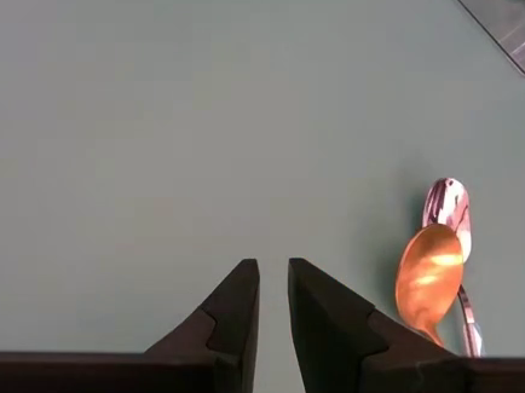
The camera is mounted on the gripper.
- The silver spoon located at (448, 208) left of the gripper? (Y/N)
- N.
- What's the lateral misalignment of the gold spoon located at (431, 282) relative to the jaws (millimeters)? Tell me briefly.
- About 79 mm right.
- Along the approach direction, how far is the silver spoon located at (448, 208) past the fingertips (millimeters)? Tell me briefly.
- 96 mm or so.
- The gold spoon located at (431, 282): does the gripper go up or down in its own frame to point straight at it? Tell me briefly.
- The gripper should go down.
